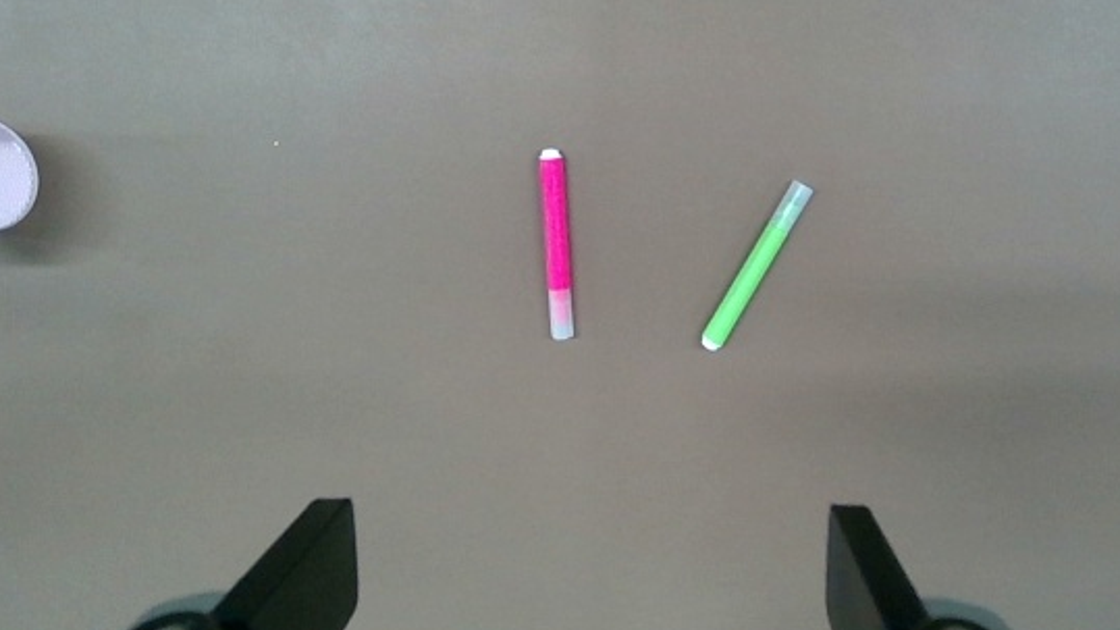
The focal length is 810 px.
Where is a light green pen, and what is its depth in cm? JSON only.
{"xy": [776, 233], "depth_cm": 55.3}
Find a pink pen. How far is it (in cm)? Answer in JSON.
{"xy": [549, 161], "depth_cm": 54.8}
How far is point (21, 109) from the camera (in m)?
0.558
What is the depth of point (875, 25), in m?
0.541
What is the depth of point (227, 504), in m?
0.601
